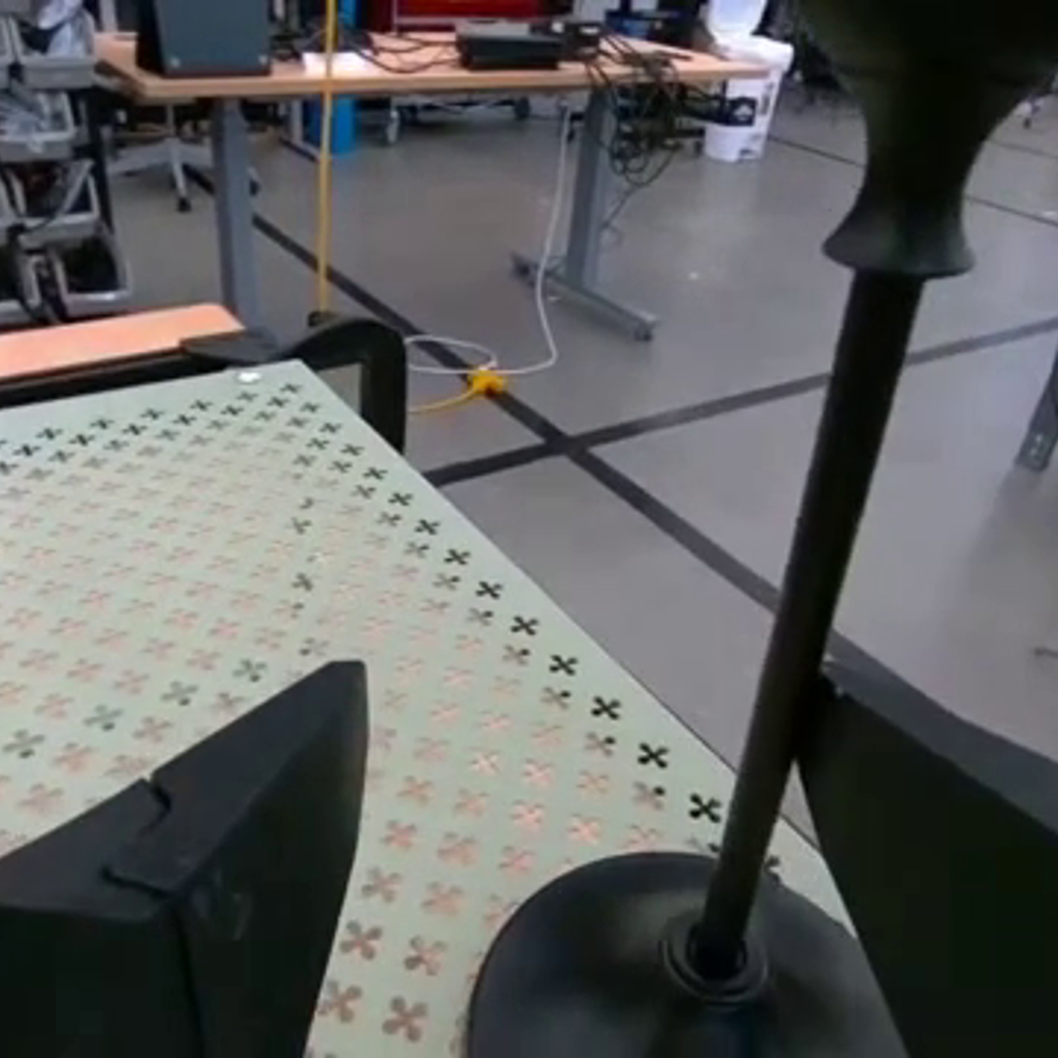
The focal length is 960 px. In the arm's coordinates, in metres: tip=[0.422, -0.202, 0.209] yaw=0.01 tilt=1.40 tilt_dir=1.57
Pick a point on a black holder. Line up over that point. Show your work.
Black holder: at (789, 636)
Where the gripper would land: (534, 999)
Offset right in the image ≈ 0.021 m
Offset up in the image ≈ -0.004 m
Image right, in the arm's axes = (cos(yaw), sin(yaw)) = (cos(0.01), sin(0.01)) = (1.000, 0.010)
Image up, in the arm's axes = (-sin(yaw), cos(yaw)) = (-0.010, 1.000)
Move = offset right × image right + offset up × image up = 0.021 × (1.000, 0.010) + (-0.004) × (-0.010, 1.000) = (0.021, -0.004) m
Target = tip + move = (0.422, -0.202) + (0.021, -0.004) = (0.443, -0.206) m
Distance to move = √(0.021² + (-0.004)²) = 0.021 m
Already lined up (within 0.02 m)? 0.021 ≥ 0.02, so no
